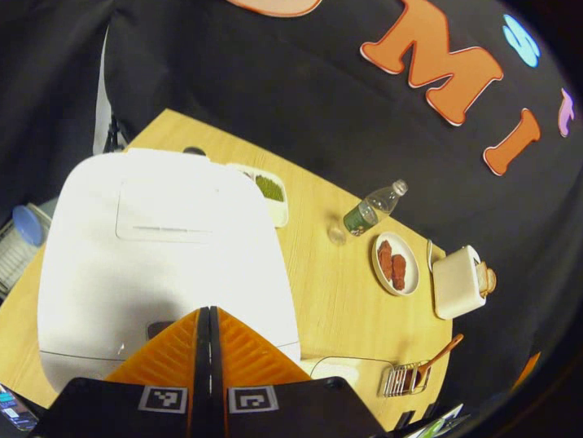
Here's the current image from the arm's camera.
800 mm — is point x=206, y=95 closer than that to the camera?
Yep

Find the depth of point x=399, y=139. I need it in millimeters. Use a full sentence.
Relative to the camera, point x=399, y=139 sits at a depth of 657 mm.

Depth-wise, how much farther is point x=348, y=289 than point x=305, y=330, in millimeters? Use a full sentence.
Point x=348, y=289 is more remote from the camera than point x=305, y=330 by 115 mm.

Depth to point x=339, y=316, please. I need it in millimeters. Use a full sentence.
The depth at point x=339, y=316 is 504 mm.

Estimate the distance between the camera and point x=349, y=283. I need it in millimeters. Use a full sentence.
Along the camera's viewing axis, point x=349, y=283 is 575 mm out.

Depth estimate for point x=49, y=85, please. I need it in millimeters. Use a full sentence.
Along the camera's viewing axis, point x=49, y=85 is 368 mm out.

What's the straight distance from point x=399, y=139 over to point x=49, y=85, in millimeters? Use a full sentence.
The Euclidean distance from point x=399, y=139 to point x=49, y=85 measures 973 mm.

